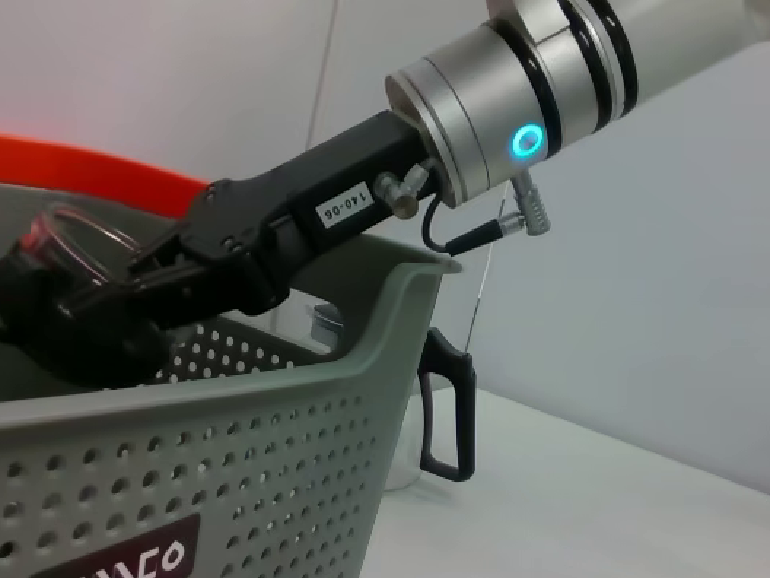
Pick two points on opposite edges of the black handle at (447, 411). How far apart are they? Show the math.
True size ≈ 10.1 cm
Endpoints: (447, 342), (447, 479)
Apparent size = 479 - 342 = 137 px
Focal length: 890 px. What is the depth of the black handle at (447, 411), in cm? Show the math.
Distance = focal length · true size / apparent size = 890 · 10.1 / 137 = 65.6 cm
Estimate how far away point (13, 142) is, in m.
0.448
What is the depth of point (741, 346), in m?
0.894
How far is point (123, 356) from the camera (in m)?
0.384
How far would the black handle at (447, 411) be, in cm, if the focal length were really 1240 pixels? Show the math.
Distance = focal length · true size / apparent size = 1240 · 10.1 / 137 = 91.4 cm
